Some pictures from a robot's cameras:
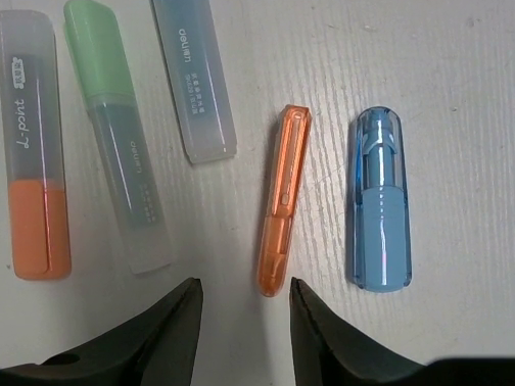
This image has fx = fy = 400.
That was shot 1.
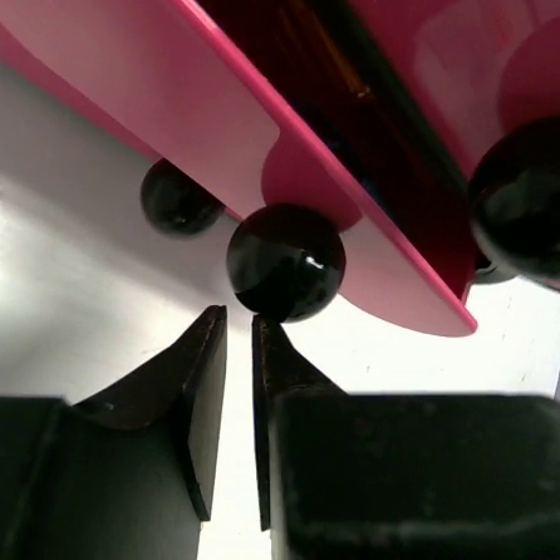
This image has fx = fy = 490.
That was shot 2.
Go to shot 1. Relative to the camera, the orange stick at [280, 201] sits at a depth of 169 millimetres.
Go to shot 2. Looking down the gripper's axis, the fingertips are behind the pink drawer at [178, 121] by 12 millimetres.
